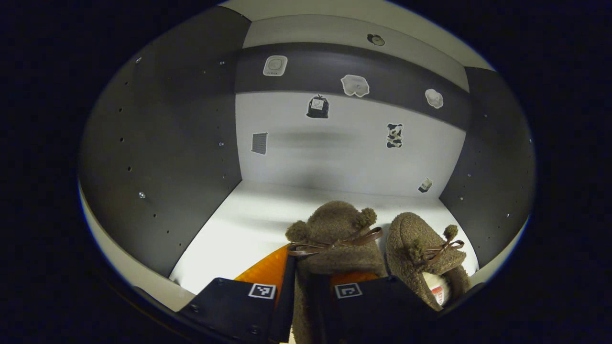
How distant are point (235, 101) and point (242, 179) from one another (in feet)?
0.644

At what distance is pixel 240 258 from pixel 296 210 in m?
0.134

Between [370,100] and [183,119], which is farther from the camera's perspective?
[370,100]

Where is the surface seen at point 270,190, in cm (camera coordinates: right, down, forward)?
(-7.0, 3.8, 31.2)

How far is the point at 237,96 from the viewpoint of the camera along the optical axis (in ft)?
0.746

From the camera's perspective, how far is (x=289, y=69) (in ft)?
0.655

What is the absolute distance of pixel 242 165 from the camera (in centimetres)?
31.5

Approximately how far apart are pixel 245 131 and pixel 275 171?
0.114 m

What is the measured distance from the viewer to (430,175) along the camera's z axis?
0.259m

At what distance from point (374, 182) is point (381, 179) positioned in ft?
0.054

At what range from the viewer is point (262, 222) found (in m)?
0.226

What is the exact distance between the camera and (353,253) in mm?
92

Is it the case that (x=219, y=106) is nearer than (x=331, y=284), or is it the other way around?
(x=331, y=284)

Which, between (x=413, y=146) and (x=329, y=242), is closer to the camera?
(x=329, y=242)

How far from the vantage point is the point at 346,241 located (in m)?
0.104

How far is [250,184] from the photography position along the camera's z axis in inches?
12.81

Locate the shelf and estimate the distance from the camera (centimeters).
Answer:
(249, 220), 22.8 centimeters

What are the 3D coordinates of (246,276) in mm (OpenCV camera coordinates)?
(-35, 72, 70)
